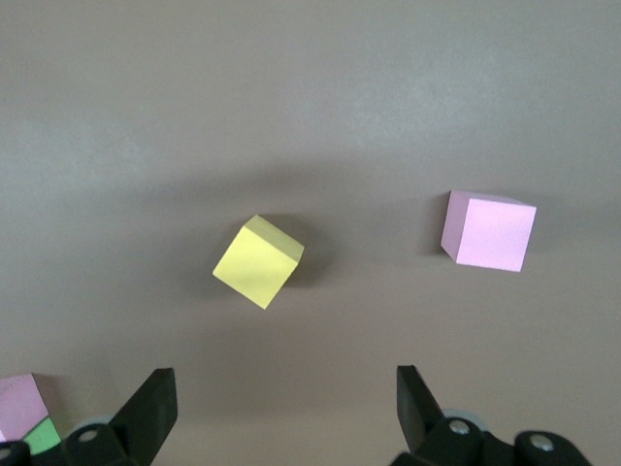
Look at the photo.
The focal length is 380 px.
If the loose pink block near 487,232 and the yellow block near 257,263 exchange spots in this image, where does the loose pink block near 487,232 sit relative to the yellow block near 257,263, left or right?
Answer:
Left
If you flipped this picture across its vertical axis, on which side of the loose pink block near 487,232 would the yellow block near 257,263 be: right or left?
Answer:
Right
